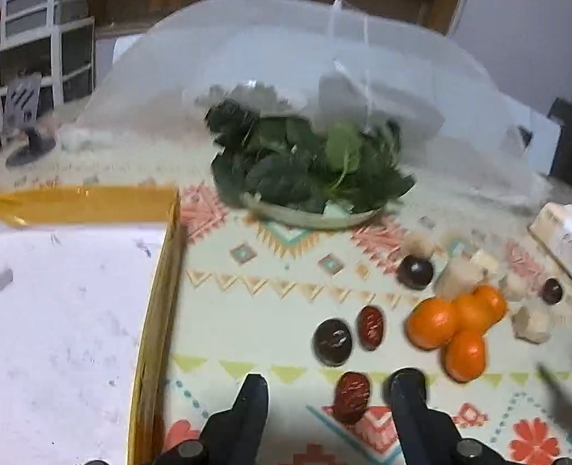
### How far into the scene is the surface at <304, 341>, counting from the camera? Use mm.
About 214 millimetres.

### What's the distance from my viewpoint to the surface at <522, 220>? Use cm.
About 42.0 centimetres.

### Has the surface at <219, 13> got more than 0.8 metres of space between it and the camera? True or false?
False.

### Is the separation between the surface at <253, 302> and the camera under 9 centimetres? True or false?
False.

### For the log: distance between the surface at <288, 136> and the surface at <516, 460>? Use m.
About 0.314 metres.

